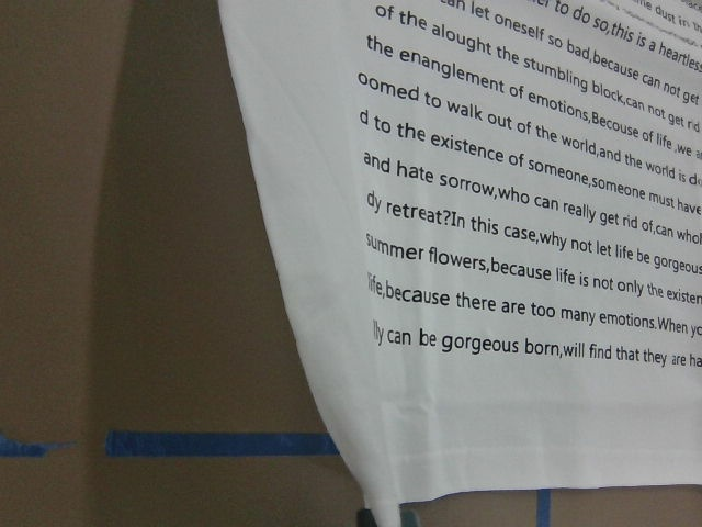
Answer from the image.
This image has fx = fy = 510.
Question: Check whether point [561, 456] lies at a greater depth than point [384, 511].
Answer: Yep.

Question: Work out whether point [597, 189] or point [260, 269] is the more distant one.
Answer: That's point [597, 189].

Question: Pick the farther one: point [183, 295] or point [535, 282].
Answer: Point [535, 282], I'd say.

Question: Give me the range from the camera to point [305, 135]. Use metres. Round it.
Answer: Its depth is about 0.22 metres.

